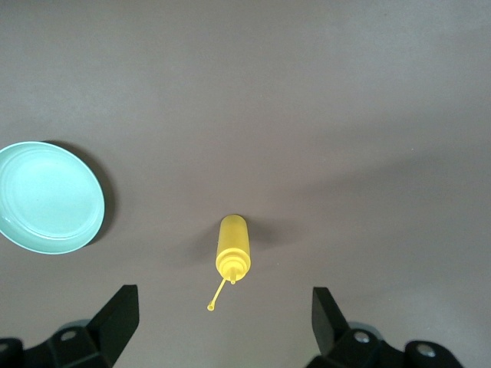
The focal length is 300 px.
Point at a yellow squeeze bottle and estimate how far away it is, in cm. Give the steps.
Location: (232, 262)
Edges: (216, 261), (249, 267)
Span in the image = sqrt((249 - 216)**2 + (267 - 261)**2) = 34 px
Real span ~ 4.7 cm
Distance from the camera = focal length * real span / span in the image = 300 * 4.7 / 34 = 41.5 cm
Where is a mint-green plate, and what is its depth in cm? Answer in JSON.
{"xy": [51, 198], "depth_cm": 51.0}
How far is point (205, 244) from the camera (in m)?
0.548
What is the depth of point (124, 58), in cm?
45.9
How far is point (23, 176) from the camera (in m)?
0.497
